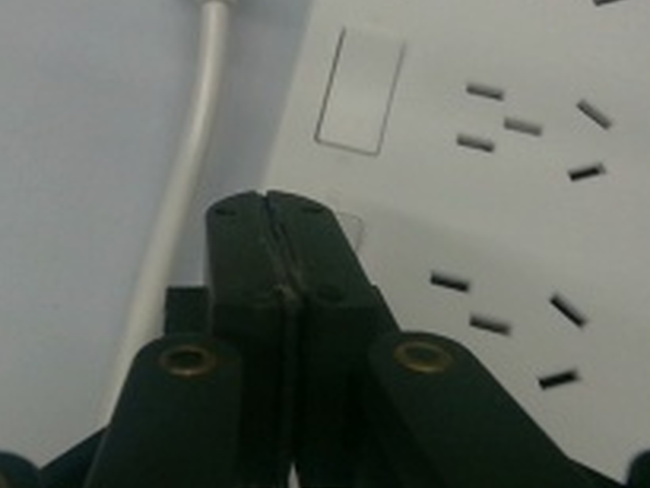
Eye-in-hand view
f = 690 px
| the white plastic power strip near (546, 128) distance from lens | 0.158 metres. |
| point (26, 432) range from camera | 0.151 metres. |
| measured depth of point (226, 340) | 0.076 metres. |
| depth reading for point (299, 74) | 0.155 metres. |
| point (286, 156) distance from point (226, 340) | 0.079 metres. |
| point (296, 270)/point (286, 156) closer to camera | Point (296, 270). |
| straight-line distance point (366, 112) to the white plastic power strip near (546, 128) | 0.039 metres. |
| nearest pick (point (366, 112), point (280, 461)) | Point (280, 461). |
